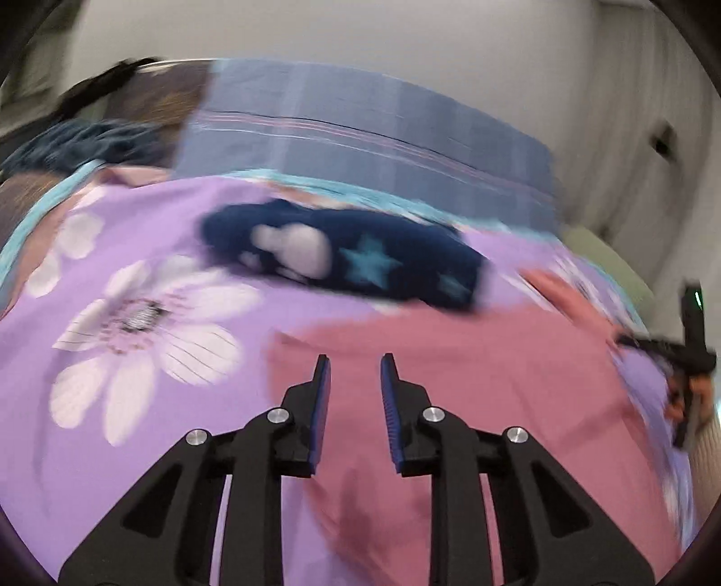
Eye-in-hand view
the purple floral bedsheet at (135, 316) distance from lens: 214 millimeters
depth reading for the spot at pixel (310, 157): 682 millimeters
camera depth of the pink garment at (451, 361): 236 millimeters
depth diff the spot at pixel (339, 63) - the spot at pixel (172, 113): 184 millimeters
the spot at pixel (359, 393)-to-spot at pixel (541, 276) depth gap: 304 millimeters
